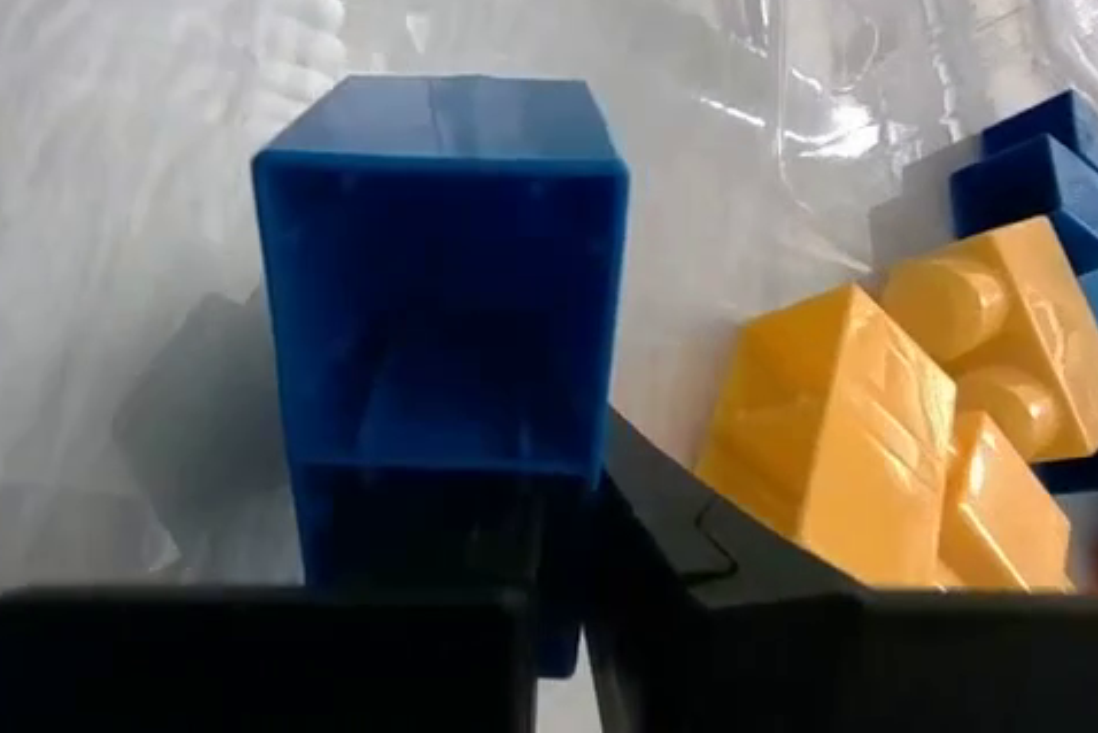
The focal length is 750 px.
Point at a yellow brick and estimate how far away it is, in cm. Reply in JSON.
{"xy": [1002, 529], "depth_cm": 15.6}
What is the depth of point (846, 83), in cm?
23.9
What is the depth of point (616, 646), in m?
0.08
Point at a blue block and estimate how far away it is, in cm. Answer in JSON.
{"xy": [1034, 180], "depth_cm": 24.0}
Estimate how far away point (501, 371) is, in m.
0.09
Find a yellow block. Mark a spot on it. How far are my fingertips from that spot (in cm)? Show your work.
Where the fingertips would meet: pixel (547, 448), depth ≈ 10.9 cm
Yellow block: pixel (988, 304), depth ≈ 19.0 cm
Forward = object depth - fingertip depth = 19.0 - 10.9 = 8.1 cm
Right of the fingertips ≈ 12.2 cm
Down from the fingertips ≈ -2.3 cm
Straight-line distance = sqrt(forward^2 + right^2 + down^2) = sqrt(8.1^2 + 12.2^2 + (-2.3)^2) = 14.8 cm
